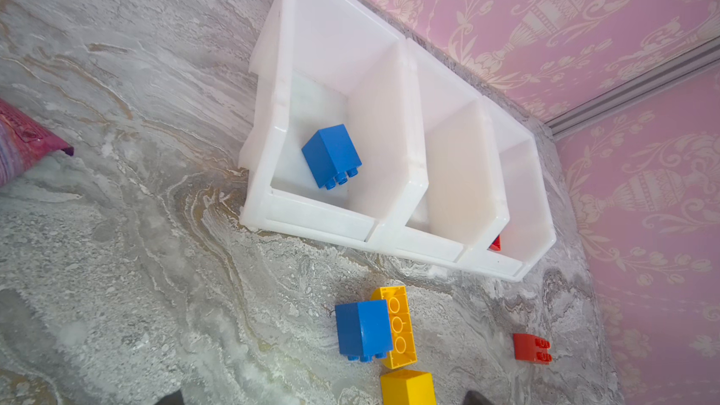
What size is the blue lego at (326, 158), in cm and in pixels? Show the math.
Actual size ≈ 4.3 cm
Edge pixels: (309, 166), (354, 146)
Size in pixels = √((354 - 309)² + (166 - 146)²) = 49 px
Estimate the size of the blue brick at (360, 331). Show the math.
Actual size ≈ 4.3 cm
Edge pixels: (338, 335), (390, 328)
Size in pixels = √((390 - 338)² + (335 - 328)²) = 52 px
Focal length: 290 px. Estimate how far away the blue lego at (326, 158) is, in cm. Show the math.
Distance = focal length · actual size / size in pixels = 290 · 4.3 / 49 = 25.4 cm
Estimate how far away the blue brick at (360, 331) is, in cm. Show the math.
Distance = focal length · actual size / size in pixels = 290 · 4.3 / 52 = 24.0 cm
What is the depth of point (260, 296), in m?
0.22
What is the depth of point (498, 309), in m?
0.39
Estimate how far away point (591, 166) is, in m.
0.66
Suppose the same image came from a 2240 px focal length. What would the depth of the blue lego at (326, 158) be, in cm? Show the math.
Distance = focal length · actual size / size in pixels = 2240 · 4.3 / 49 = 196.6 cm
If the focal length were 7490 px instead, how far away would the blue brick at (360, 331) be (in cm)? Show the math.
Distance = focal length · actual size / size in pixels = 7490 · 4.3 / 52 = 619.4 cm
